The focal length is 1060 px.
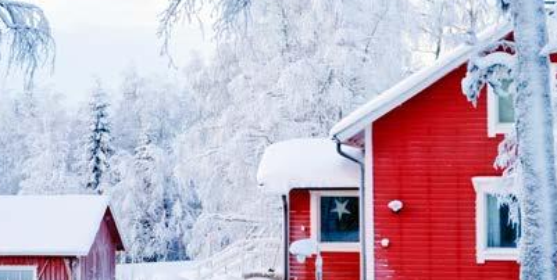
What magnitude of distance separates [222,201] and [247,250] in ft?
6.07

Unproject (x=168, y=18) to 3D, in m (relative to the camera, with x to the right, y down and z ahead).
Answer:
(-0.93, -1.03, 8.89)

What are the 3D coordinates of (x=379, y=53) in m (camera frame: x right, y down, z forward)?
(2.75, -2.35, 28.67)

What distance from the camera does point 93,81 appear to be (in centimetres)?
4672

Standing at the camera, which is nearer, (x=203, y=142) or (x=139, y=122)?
(x=203, y=142)

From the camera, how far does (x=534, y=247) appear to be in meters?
8.26

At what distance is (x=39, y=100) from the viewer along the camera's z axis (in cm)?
6247

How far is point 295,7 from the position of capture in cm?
2878

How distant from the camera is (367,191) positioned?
64.2 ft

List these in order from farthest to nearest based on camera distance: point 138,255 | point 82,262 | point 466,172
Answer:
point 138,255, point 82,262, point 466,172

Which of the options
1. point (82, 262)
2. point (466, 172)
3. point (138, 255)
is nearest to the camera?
point (466, 172)

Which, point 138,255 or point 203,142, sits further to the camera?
point 138,255

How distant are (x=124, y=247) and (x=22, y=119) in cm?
3170

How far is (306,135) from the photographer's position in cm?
2834

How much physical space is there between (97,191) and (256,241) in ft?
63.8

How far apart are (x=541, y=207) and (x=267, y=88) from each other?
816 inches

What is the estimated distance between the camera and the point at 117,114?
5413cm

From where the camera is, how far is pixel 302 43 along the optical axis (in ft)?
94.2

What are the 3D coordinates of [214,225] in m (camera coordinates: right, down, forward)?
(-1.82, 2.43, 30.09)

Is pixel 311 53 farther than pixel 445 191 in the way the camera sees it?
Yes

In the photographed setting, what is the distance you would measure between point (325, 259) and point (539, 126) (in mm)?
14223

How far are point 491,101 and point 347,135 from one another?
2.67m

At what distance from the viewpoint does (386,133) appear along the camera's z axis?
63.7ft
